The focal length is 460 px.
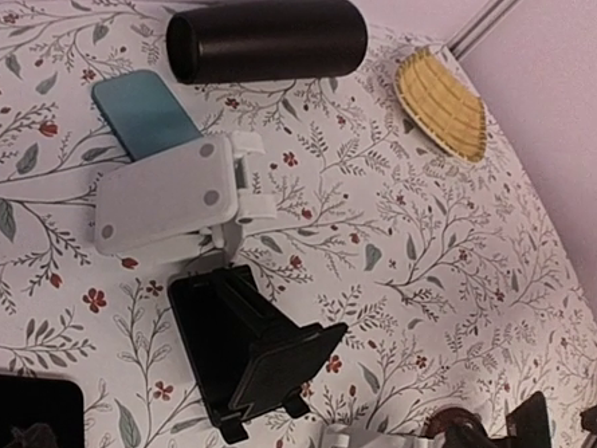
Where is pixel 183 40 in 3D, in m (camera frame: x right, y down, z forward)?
(-0.108, -0.177, 0.407)

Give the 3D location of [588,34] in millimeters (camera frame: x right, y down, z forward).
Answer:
(499, -316, 629)

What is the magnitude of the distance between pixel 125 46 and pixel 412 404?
0.441 meters

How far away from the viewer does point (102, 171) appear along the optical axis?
0.340 meters

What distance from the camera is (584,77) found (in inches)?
25.68

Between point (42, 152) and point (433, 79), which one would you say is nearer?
point (42, 152)

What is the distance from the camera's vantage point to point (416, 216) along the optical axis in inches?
20.16

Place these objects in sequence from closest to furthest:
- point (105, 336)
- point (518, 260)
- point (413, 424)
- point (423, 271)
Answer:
point (105, 336) < point (413, 424) < point (423, 271) < point (518, 260)

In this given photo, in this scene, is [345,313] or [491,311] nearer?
[345,313]

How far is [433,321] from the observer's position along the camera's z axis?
453mm

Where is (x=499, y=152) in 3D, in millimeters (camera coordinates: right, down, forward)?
(337, -118, 709)

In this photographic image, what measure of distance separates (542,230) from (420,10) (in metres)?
0.409

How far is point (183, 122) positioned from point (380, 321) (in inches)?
10.08

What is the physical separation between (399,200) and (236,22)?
0.259 meters

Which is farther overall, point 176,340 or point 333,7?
point 333,7

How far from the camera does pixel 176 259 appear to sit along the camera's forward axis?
13.18 inches

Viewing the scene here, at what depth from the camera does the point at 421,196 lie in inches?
21.10

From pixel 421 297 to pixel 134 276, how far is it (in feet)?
0.942

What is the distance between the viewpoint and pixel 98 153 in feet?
1.132

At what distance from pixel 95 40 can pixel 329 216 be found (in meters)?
0.289

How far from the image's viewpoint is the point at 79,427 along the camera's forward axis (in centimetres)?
24.6

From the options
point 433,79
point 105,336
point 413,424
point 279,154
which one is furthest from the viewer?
point 433,79

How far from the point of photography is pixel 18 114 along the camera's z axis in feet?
1.048
